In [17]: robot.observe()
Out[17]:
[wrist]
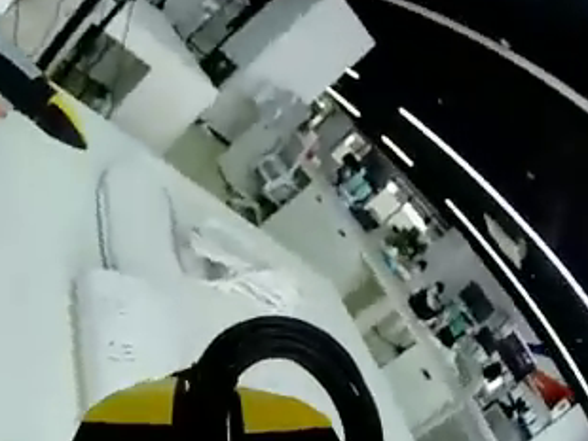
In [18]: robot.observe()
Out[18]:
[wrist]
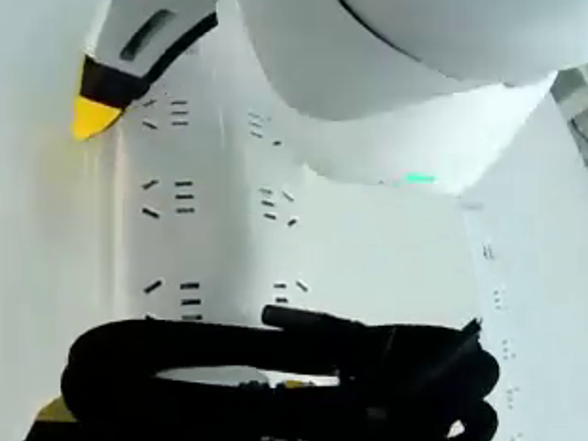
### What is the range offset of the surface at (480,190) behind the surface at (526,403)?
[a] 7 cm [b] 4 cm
a

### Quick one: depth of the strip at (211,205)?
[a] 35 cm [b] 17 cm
b

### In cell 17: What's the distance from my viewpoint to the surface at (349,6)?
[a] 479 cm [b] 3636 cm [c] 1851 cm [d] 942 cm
a

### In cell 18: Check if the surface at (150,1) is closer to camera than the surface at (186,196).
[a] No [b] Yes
b

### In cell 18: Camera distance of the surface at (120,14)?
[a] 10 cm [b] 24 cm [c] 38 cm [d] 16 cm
a

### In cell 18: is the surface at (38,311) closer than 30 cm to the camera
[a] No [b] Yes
b

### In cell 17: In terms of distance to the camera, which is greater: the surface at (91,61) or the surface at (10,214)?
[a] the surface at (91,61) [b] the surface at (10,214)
a

